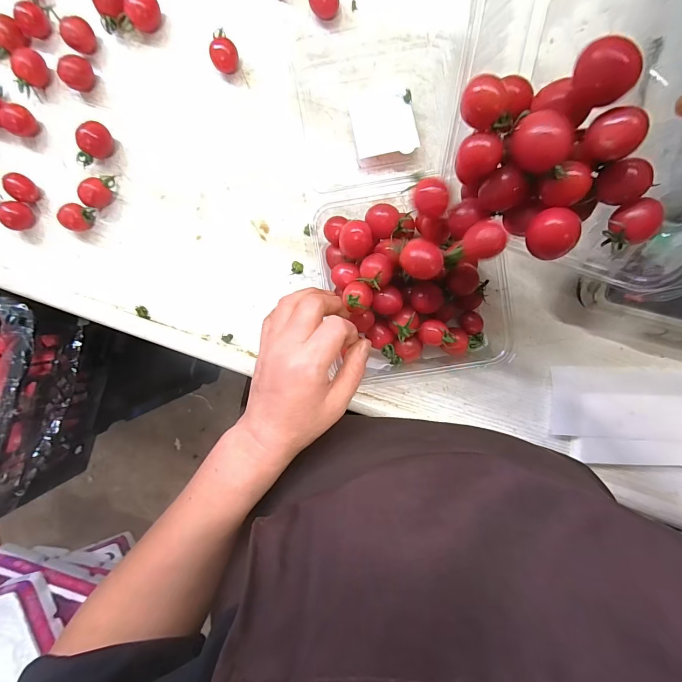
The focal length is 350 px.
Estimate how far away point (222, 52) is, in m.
0.34
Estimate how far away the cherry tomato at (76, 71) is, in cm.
36.2
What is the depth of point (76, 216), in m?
0.36
